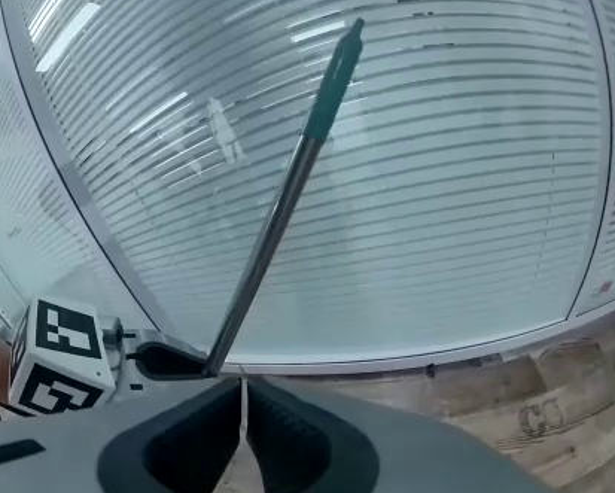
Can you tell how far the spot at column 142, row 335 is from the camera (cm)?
18.5 cm.

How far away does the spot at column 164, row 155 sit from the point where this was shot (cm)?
36.2 cm.

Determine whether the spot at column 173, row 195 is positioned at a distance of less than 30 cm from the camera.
Nope.

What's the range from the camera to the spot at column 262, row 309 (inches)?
20.6 in.

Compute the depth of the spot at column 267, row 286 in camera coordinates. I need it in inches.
19.5 in.

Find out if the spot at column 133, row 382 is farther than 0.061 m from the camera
Yep.

